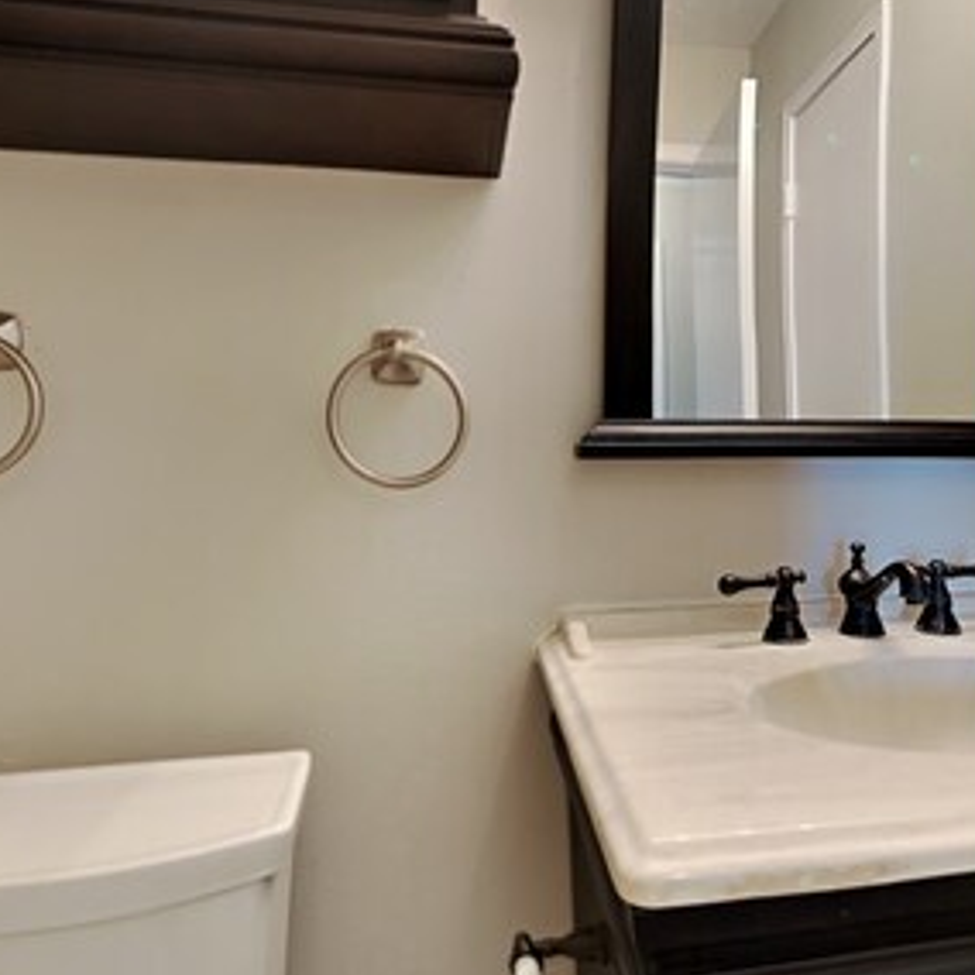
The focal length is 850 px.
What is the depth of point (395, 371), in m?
0.936
